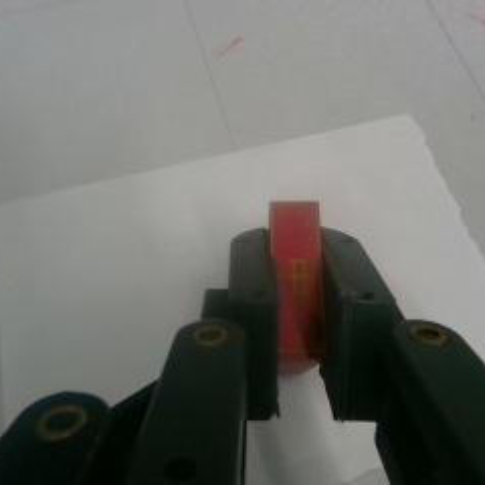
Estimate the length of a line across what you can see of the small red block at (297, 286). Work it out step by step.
Physical span ≈ 3.7 cm
Endpoints: (294, 202), (300, 369)
Span in pixels = √((300 - 294)² + (369 - 202)²) = 167 px
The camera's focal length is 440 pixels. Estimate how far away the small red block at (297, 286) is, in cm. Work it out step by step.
Depth = focal length · physical span / span in pixels = 440 · 3.7 / 167 = 9.7 cm
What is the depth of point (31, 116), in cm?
15.2
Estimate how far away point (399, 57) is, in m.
0.162
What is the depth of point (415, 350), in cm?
6.7
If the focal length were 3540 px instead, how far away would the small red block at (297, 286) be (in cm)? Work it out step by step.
Depth = focal length · physical span / span in pixels = 3540 · 3.7 / 167 = 78.4 cm
